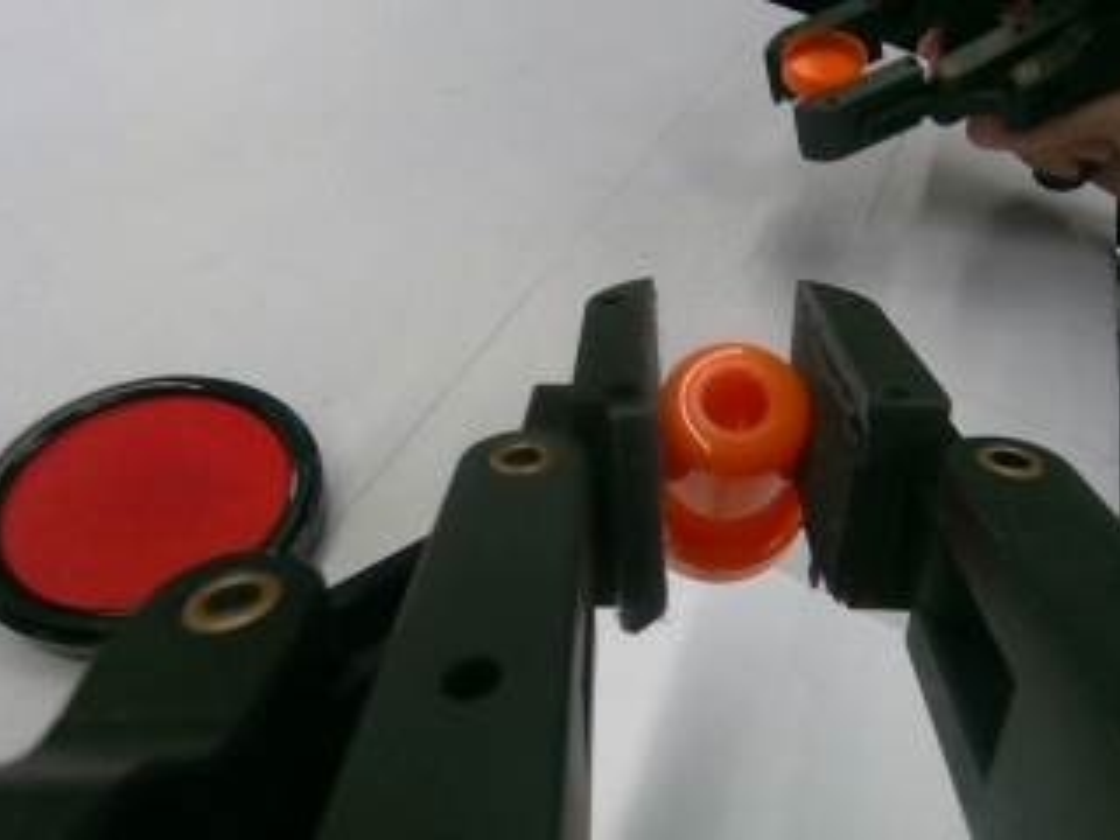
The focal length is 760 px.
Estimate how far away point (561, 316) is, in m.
0.242
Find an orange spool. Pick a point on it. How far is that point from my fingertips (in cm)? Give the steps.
Where the fingertips would meet: at (705, 387), depth ≈ 10.8 cm
Orange spool: at (736, 411), depth ≈ 10.3 cm
Forward = object depth − fingertip depth = 10.3 − 10.8 = -0.5 cm
Right of the fingertips ≈ 0.4 cm
Down from the fingertips ≈ 0.3 cm
Total distance = √(forward² + right² + down²) = √((-0.5)² + 0.4² + 0.3²) = 0.7 cm
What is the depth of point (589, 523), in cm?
7.6
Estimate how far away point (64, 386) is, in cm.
19.2
